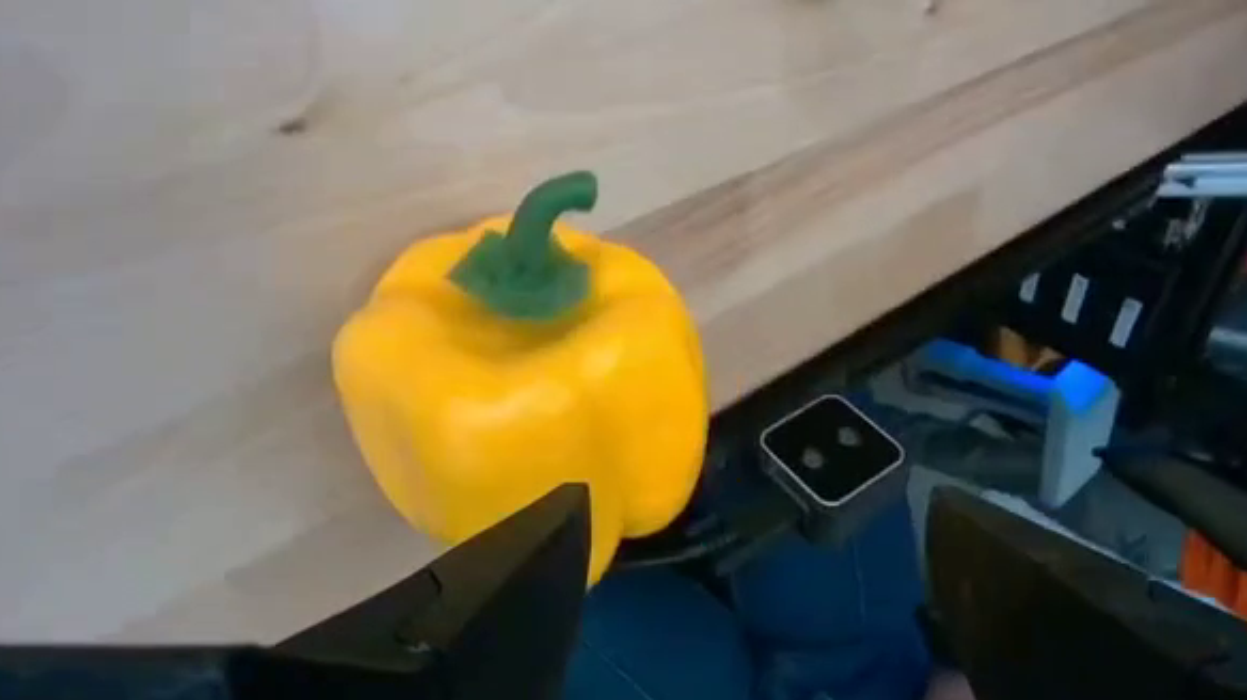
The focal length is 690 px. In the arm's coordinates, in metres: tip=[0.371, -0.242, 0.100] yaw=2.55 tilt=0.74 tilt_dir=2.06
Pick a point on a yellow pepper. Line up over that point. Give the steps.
Yellow pepper: pixel (519, 385)
Spot straight below the gripper: (593, 387)
Offset right in the picture ≈ -0.013 m
Offset up in the picture ≈ 0.003 m
Picture right, in the arm's axes = (cos(yaw), sin(yaw)) = (cos(2.55), sin(2.55)) = (-0.830, 0.558)
Picture up, in the arm's axes = (-sin(yaw), cos(yaw)) = (-0.558, -0.830)
Move = offset right · picture right + offset up · picture up = -0.013 · (-0.830, 0.558) + 0.003 · (-0.558, -0.830) = (0.009, -0.010) m
New position = tip + move = (0.371, -0.242) + (0.009, -0.010) = (0.380, -0.252) m
Length of the move = √(0.009² + (-0.010)²) = 0.013 m
Lined up to begin with (within 0.02 m)? 0.013 < 0.02, so yes
